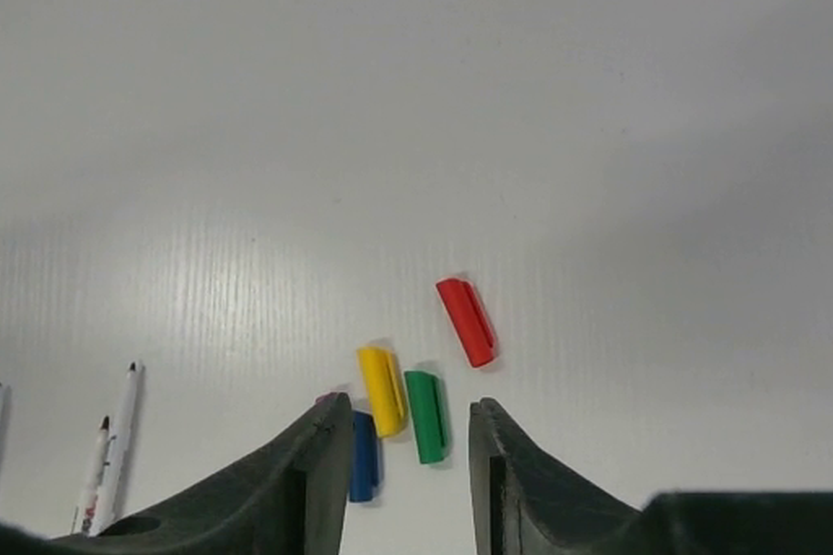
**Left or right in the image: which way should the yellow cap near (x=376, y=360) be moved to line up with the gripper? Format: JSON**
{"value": "right"}

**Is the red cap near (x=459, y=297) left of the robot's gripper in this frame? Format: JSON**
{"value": false}

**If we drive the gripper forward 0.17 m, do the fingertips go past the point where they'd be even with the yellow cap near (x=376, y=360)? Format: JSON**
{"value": true}

